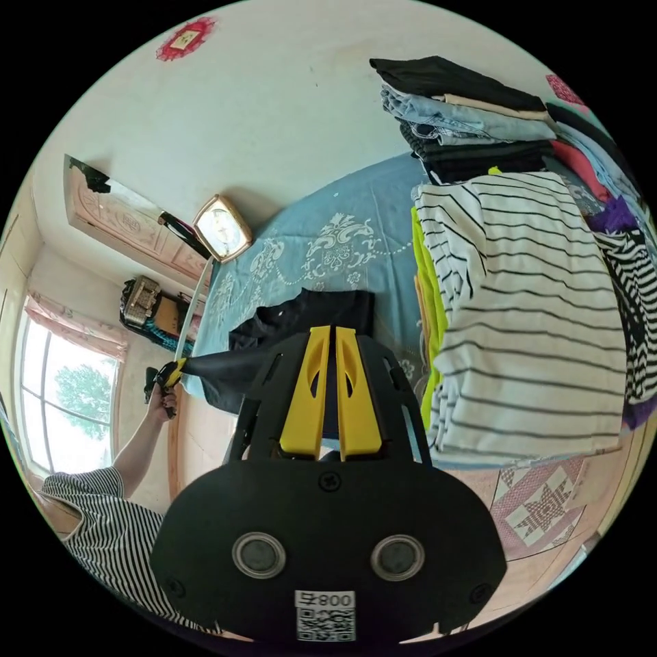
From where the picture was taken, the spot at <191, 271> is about 178.4cm away.
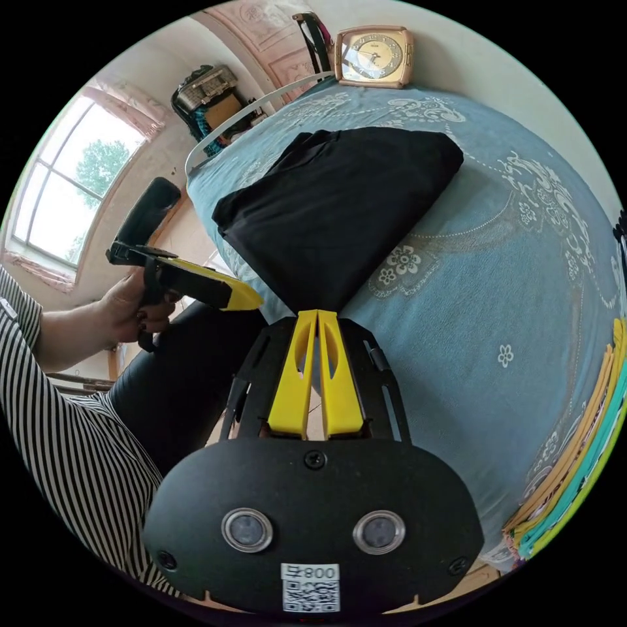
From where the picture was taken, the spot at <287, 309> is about 23.6cm away.
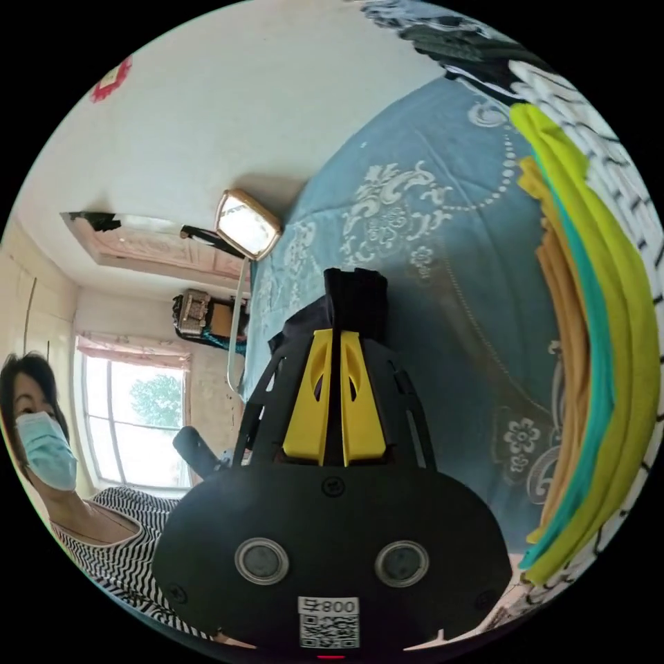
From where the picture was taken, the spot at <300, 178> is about 70.6cm away.
